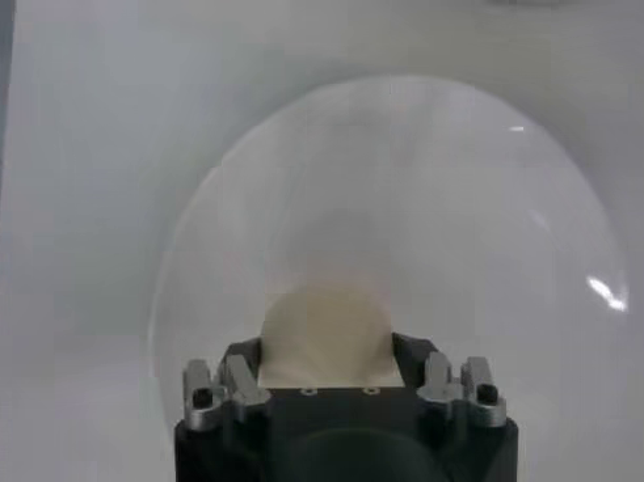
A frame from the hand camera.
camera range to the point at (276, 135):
24.9 cm.
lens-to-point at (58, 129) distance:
24.7 cm.
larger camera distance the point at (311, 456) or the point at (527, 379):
The point at (527, 379).
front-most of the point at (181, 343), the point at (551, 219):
The point at (181, 343).
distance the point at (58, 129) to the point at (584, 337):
36.8 cm.
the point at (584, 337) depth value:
30.5 cm.
